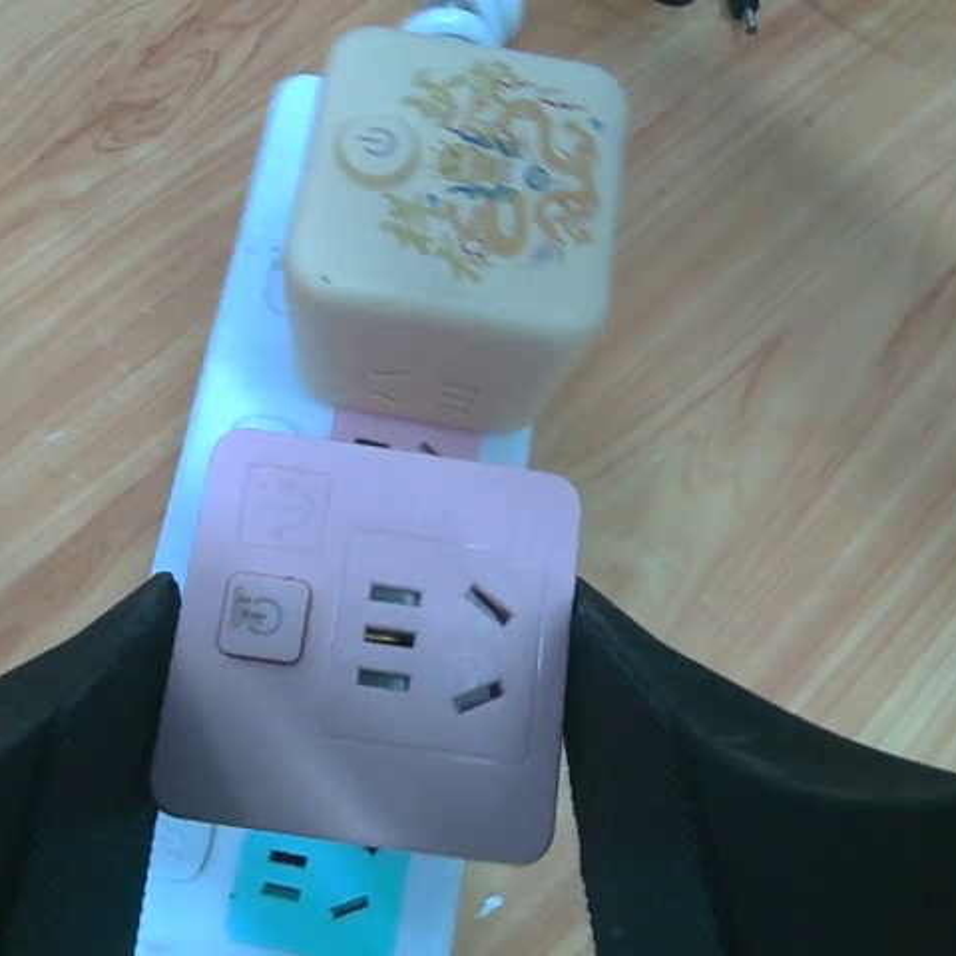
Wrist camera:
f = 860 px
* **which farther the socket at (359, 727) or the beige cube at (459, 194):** the beige cube
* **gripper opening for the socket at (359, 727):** 5.7 cm
